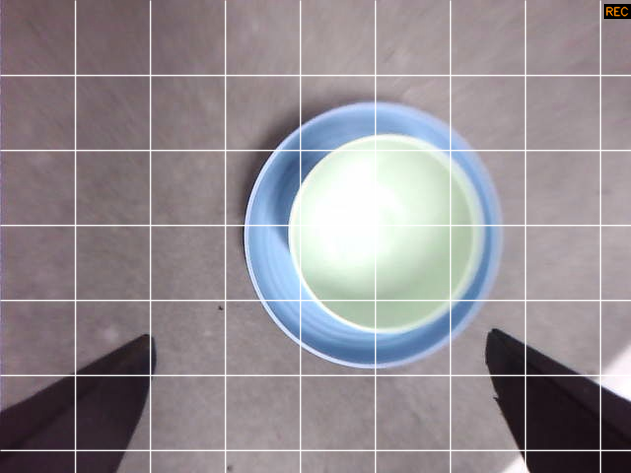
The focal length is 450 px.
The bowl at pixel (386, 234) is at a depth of 36.4 cm.
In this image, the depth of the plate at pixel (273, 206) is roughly 33.8 cm.
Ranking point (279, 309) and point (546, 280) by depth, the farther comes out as point (546, 280).
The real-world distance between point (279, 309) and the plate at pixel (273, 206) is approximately 7.8 cm.
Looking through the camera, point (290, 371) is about 35.1 cm away.
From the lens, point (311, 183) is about 31.2 cm away.
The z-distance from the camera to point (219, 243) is 34.4 cm.
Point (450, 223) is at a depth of 33.3 cm.
